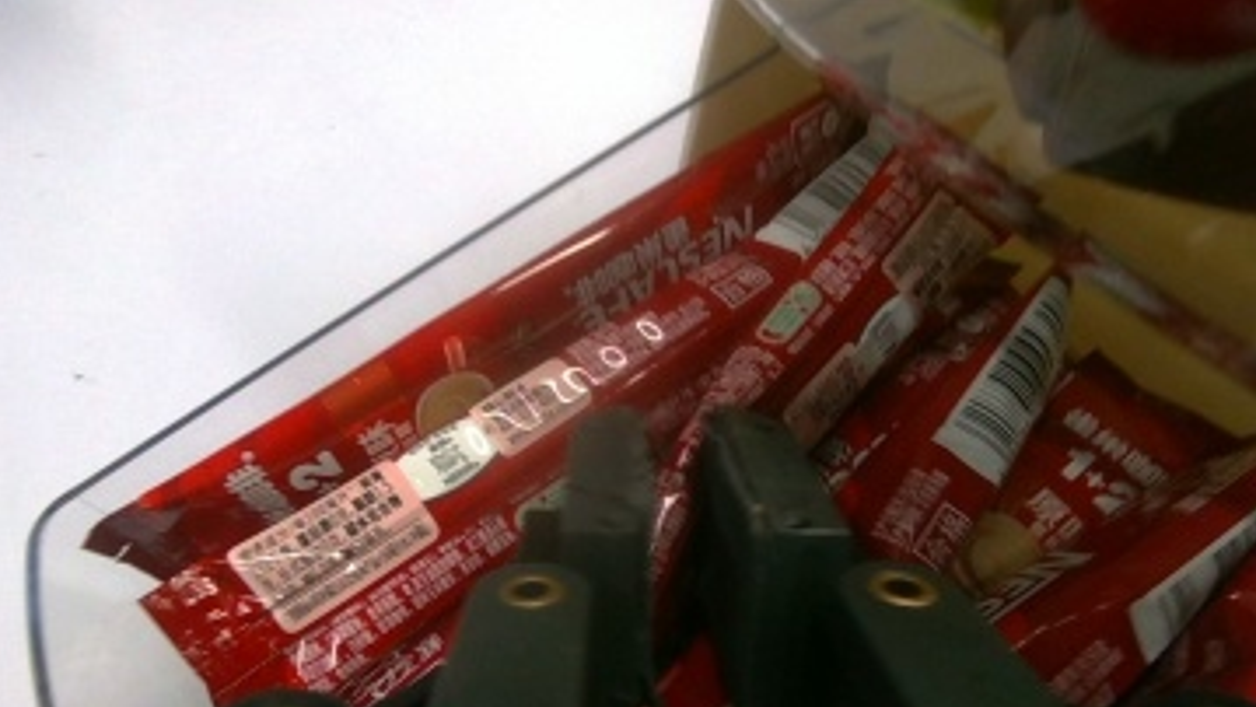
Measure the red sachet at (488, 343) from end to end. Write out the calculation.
Real span: about 13.8 cm
Edge pixels: (125, 562), (853, 124)
Span in the image = sqrt((853 - 125)^2 + (562 - 124)^2) = 850 px
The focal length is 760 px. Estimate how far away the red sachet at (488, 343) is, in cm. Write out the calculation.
Distance from the camera = focal length * real span / span in the image = 760 * 13.8 / 850 = 12.3 cm
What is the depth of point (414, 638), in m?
0.108
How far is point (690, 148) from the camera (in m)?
0.133
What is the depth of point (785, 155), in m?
0.133
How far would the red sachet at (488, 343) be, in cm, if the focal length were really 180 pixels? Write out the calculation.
Distance from the camera = focal length * real span / span in the image = 180 * 13.8 / 850 = 2.9 cm
